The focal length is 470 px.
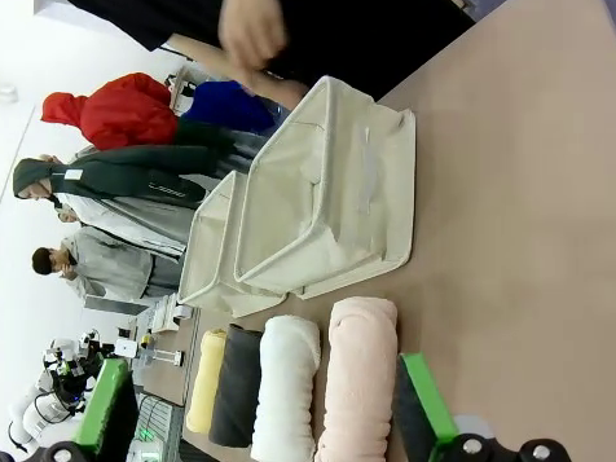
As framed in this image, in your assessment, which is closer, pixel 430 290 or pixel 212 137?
pixel 430 290

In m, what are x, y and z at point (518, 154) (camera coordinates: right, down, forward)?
(0.208, -0.076, 0.433)

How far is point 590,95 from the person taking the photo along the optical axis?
14.40 inches

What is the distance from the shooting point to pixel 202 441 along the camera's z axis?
1017mm

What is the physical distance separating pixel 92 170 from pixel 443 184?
1.596m

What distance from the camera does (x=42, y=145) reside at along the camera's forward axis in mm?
4008

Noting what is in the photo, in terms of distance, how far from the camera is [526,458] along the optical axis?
0.090m

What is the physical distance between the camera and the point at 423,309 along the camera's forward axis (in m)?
0.500

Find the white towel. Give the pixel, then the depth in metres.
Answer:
[286,394], 0.601 metres

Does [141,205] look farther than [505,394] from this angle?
Yes

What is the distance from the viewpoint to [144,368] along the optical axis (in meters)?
2.500

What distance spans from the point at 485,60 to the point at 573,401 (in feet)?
1.263

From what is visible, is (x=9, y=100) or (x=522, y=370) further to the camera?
(x=9, y=100)

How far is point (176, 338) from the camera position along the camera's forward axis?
2.088 meters

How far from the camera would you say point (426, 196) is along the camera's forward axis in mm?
548

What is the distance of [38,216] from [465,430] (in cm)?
460.1

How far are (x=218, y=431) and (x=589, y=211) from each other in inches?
26.10

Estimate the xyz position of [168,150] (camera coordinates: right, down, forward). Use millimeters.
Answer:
(-571, -335, 1879)
